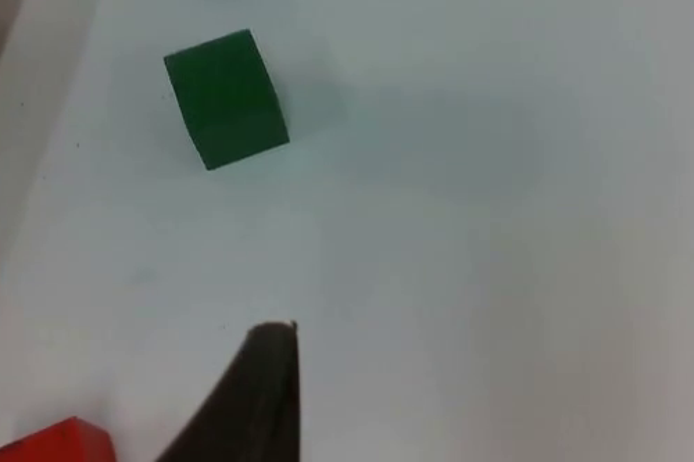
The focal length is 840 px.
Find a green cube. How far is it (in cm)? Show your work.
Position in the image: (225, 96)
Edge pixels: (207, 42), (247, 157)
Span in pixels = √((247 − 207)² + (157 − 42)²) = 122 px
Actual span ≈ 6.6 cm
Distance from the camera = focal length × actual span / span in pixels = 840 × 6.6 / 122 = 45.4 cm
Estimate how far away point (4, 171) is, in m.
0.478
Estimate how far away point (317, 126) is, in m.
0.475
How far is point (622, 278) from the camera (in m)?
0.423
